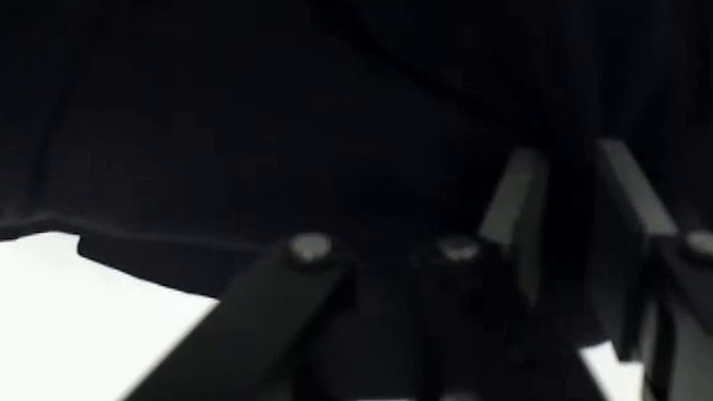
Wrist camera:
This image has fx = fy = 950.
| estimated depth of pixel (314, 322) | 4.5 inches. |
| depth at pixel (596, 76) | 6.5 inches. |
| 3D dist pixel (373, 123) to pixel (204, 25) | 1.5 inches. |
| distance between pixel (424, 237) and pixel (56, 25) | 3.1 inches. |
